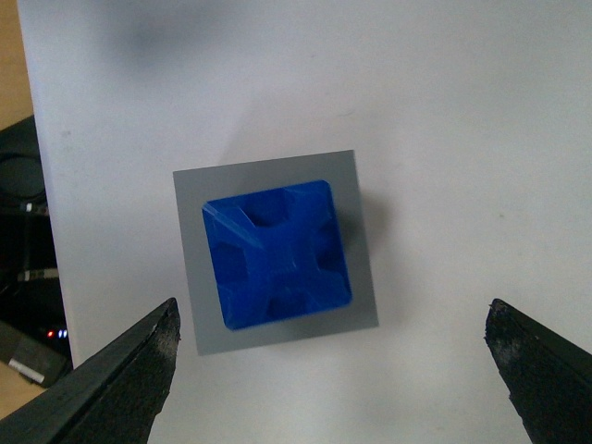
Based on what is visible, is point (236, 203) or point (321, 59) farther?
point (321, 59)

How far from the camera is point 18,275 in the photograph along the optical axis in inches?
28.82

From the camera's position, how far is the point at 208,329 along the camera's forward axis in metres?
0.176

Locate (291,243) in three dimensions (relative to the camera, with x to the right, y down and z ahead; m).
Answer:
(-0.001, 0.005, 0.108)

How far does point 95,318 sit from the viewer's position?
0.818 ft

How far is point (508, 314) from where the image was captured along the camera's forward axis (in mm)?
92

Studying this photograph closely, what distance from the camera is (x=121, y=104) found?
0.855 feet

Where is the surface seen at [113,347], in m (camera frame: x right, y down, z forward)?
(-0.038, 0.025, 0.077)

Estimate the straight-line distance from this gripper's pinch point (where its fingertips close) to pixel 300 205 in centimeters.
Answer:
3.1

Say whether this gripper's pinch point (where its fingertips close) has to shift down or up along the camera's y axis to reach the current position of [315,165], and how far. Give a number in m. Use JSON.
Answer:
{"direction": "up", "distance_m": 0.053}

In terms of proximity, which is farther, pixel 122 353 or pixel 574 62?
pixel 574 62

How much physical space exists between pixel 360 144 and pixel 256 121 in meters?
0.078

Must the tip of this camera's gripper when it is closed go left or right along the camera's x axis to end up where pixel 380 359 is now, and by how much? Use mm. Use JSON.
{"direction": "right", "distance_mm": 53}

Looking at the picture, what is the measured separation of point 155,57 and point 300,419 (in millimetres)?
279

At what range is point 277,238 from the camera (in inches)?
4.22

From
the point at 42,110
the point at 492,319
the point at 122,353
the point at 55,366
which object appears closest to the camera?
the point at 122,353

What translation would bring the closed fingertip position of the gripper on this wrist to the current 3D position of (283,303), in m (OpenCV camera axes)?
(-0.012, 0.001, 0.010)

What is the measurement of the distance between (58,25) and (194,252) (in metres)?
0.215

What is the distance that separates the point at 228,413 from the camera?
253mm

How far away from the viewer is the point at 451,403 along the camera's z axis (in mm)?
270

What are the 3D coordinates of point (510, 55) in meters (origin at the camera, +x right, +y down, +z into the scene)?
(0.171, -0.137, 0.292)

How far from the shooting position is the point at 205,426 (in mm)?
250

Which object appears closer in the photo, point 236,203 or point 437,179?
point 236,203

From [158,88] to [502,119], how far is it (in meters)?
0.264

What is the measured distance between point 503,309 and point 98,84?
0.931ft

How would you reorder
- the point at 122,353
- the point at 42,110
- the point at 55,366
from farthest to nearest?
1. the point at 55,366
2. the point at 42,110
3. the point at 122,353

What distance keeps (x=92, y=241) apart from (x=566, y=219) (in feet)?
1.176
